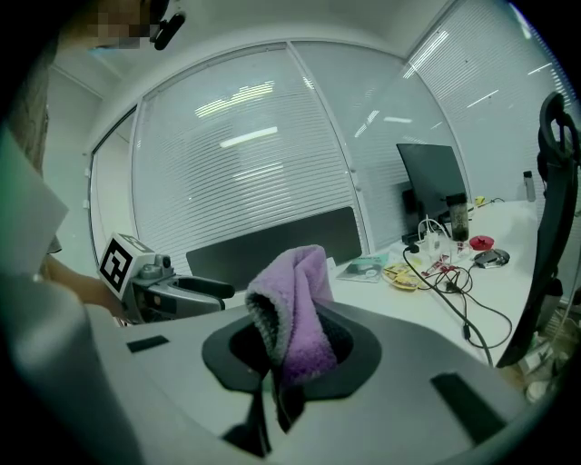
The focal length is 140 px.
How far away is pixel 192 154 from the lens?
22.62 inches

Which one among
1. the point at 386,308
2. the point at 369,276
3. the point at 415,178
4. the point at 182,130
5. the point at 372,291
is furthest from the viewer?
the point at 182,130

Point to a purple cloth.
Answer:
[294, 313]

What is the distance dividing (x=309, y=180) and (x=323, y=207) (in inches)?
5.72

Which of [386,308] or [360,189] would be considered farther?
[360,189]

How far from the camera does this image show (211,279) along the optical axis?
22.31 inches

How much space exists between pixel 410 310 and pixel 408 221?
1.839ft

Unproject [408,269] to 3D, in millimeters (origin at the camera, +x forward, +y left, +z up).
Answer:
(367, -374, -126)

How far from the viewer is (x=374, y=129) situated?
0.615m

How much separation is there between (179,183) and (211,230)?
1.048 feet

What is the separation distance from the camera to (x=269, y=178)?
2.000 ft

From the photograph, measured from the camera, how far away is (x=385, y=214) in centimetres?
63.5

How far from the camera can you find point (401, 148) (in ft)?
1.530

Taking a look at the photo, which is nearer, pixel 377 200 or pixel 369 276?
pixel 369 276

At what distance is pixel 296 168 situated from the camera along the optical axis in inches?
24.16

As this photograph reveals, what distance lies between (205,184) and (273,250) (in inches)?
18.30

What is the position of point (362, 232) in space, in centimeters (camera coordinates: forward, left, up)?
(62.9, -33.4, -1.0)

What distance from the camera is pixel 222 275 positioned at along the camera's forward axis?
56.9 cm
